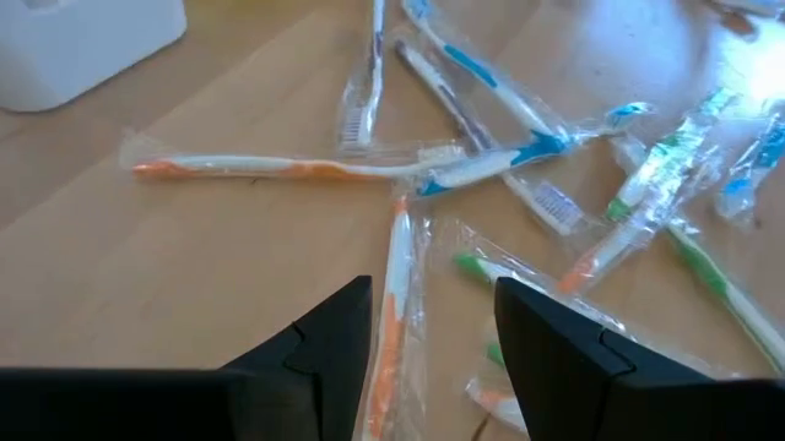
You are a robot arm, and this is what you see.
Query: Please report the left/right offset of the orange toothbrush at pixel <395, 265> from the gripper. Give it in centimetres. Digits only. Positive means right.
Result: -1.1
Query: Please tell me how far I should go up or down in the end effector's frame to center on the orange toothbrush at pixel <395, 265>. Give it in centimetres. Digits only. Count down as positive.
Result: 3.1
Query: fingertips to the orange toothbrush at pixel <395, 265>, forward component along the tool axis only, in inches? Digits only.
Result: 3.2
